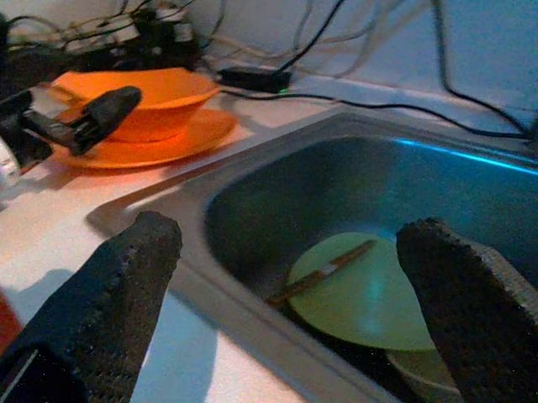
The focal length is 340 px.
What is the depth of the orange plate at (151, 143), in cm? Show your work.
Actual span ~ 19.5 cm
Opposite edges: (69, 164), (235, 123)
Apparent span = sqrt((235 - 69)**2 + (164 - 123)**2) = 171 px
Distance from the camera = focal length * actual span / apparent span = 340 * 19.5 / 171 = 38.8 cm
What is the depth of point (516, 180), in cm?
38.5
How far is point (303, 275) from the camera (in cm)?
43.5
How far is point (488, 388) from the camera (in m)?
0.07
